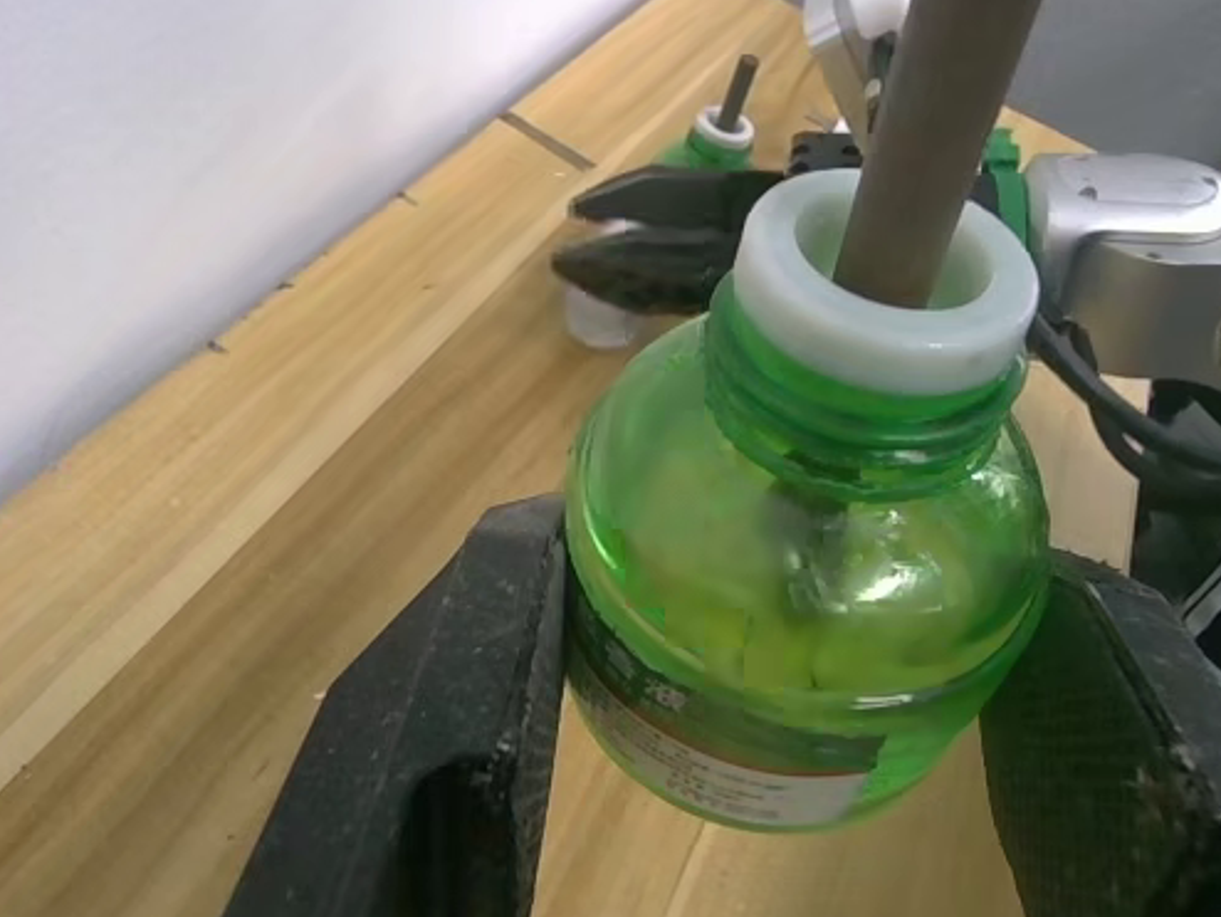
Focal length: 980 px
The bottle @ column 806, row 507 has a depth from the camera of 7 centimetres.
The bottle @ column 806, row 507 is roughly 4 centimetres across.
